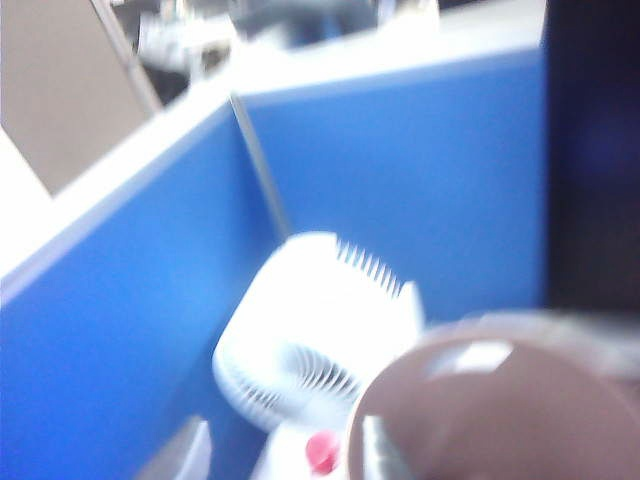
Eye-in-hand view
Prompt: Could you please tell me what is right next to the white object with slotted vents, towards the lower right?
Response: A brownish-pink rounded object

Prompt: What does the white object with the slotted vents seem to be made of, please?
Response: It seems to be made of plastic.

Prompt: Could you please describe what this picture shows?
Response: A blurry view of a white vented device in a corner between blue partitions, with a brownish-pink rounded object in front and a dark panel on the right.

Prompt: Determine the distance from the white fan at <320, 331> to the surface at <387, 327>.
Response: 9 cm

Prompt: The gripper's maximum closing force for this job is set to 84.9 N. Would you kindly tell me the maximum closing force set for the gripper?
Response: The maximum closing force is set to 84.9 N.

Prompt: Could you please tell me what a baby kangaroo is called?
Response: A joey

